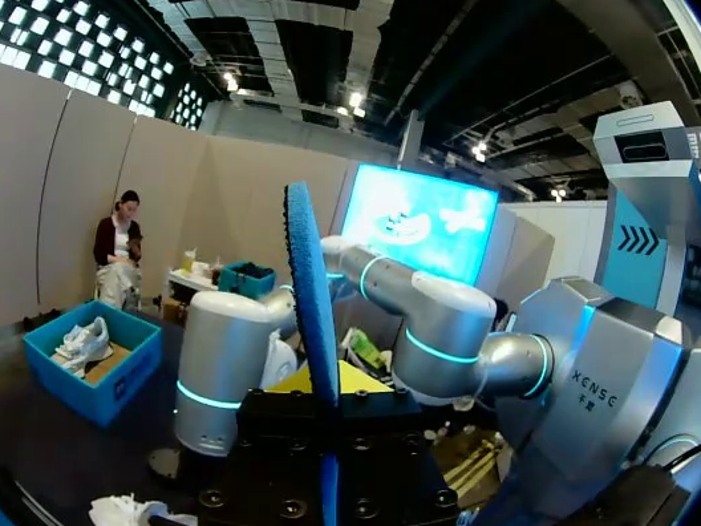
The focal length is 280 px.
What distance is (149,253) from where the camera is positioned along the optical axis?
2246 mm

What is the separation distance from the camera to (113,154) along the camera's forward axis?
1622 mm

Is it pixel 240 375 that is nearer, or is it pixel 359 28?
pixel 240 375

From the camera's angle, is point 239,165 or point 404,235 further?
point 239,165

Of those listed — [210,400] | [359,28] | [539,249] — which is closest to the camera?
[210,400]

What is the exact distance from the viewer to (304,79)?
4896 mm

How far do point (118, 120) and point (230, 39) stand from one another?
12.543 ft

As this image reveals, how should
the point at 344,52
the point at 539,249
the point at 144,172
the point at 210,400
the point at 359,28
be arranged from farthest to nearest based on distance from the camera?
1. the point at 344,52
2. the point at 359,28
3. the point at 539,249
4. the point at 144,172
5. the point at 210,400

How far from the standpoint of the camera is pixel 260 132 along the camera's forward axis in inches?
245.18

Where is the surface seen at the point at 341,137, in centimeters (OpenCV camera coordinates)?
(-17.8, -305.7, 637.5)

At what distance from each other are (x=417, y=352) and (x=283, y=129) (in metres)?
7.034

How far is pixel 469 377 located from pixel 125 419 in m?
0.771

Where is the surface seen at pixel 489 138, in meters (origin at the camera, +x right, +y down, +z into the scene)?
(3.114, -2.695, 5.231)

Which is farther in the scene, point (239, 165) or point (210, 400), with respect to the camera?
point (239, 165)

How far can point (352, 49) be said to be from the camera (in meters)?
3.605

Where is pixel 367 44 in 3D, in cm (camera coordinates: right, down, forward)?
(32.6, -338.2, 339.5)

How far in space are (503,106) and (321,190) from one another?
13.407 feet

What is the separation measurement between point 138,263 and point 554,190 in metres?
8.284

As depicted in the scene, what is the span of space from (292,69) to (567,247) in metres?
5.417

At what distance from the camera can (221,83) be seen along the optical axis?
5.377 m

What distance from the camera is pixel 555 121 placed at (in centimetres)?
368.2

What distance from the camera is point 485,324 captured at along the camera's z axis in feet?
1.155

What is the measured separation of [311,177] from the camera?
232.4 centimetres
